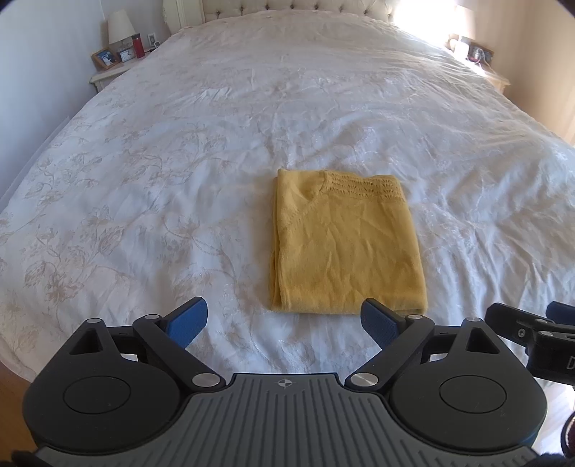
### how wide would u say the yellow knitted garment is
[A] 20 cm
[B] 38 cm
A

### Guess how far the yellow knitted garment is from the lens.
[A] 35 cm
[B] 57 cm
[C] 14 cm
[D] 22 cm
A

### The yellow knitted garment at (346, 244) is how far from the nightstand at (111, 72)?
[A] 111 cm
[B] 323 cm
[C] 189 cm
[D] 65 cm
C

